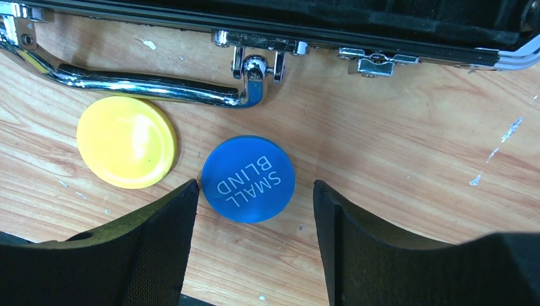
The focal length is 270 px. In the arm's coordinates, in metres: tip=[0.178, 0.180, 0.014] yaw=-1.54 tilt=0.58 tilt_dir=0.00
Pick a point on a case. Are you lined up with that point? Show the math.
Case: pixel (382, 25)
Going straight down, the gripper lands at: (256, 187)
Error right in the image ≈ 0.043 m
Error up in the image ≈ 0.076 m
Image right, in the arm's axes = (cos(yaw), sin(yaw)) = (cos(-1.54), sin(-1.54)) = (0.031, -1.000)
Image up, in the arm's axes = (-sin(yaw), cos(yaw)) = (1.000, 0.031)
Move = error right × image right + error up × image up = 0.043 × (0.031, -1.000) + 0.076 × (1.000, 0.031) = (0.077, -0.041) m
Target = tip + move = (0.178, 0.180) + (0.077, -0.041) = (0.255, 0.139) m
Length of the move = √(0.077² + (-0.041)²) = 0.087 m
Lined up (within 0.02 m)? 0.087 ≥ 0.02, so no
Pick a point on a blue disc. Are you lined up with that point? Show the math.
Blue disc: pixel (248, 179)
Going straight down, the gripper lands at: (256, 187)
Error right in the image ≈ -0.005 m
Error up in the image ≈ 0.007 m
Image right, in the arm's axes = (cos(yaw), sin(yaw)) = (cos(-1.54), sin(-1.54)) = (0.031, -1.000)
Image up, in the arm's axes = (-sin(yaw), cos(yaw)) = (1.000, 0.031)
Move = error right × image right + error up × image up = -0.005 × (0.031, -1.000) + 0.007 × (1.000, 0.031) = (0.007, 0.005) m
Target = tip + move = (0.178, 0.180) + (0.007, 0.005) = (0.185, 0.185) m
Length of the move = √(0.007² + 0.005²) = 0.009 m
Lined up (within 0.02 m)? 0.009 < 0.02, so yes
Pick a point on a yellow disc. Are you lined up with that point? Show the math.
Yellow disc: pixel (127, 141)
Going straight down, the gripper lands at: (256, 187)
Error right in the image ≈ -0.066 m
Error up in the image ≈ 0.026 m
Image right, in the arm's axes = (cos(yaw), sin(yaw)) = (cos(-1.54), sin(-1.54)) = (0.031, -1.000)
Image up, in the arm's axes = (-sin(yaw), cos(yaw)) = (1.000, 0.031)
Move = error right × image right + error up × image up = -0.066 × (0.031, -1.000) + 0.026 × (1.000, 0.031) = (0.024, 0.067) m
Target = tip + move = (0.178, 0.180) + (0.024, 0.067) = (0.202, 0.247) m
Length of the move = √(0.024² + 0.067²) = 0.071 m
Lined up (within 0.02 m)? 0.071 ≥ 0.02, so no
